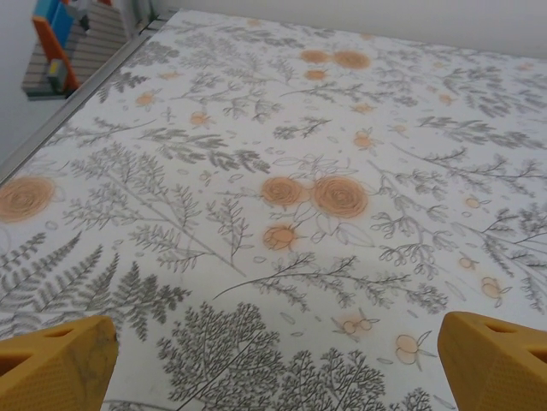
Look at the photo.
Between the point at (142, 37) and the point at (471, 136), the more distant from the lens is the point at (142, 37).
Between the point at (380, 235) and the point at (456, 27), the more distant from the lens is the point at (456, 27).
Between the point at (205, 163) and the point at (67, 227), the more distant from the lens is the point at (205, 163).
The distance from the point at (99, 268) to the point at (67, 227) is 4.1 centimeters.
The camera sees the point at (99, 268) at a depth of 19.5 centimeters.
A straight line from the point at (205, 163) to the point at (456, 27) would be 38.1 centimeters long.
